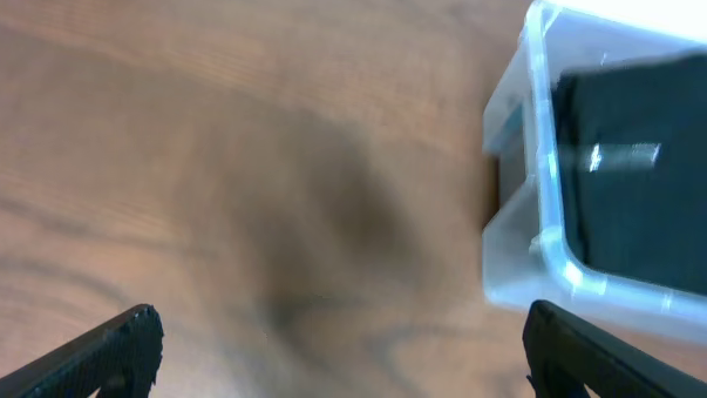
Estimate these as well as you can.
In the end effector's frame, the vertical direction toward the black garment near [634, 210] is down.
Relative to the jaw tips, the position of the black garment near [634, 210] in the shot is higher.
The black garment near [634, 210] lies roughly 10.4 in from the fingertips.
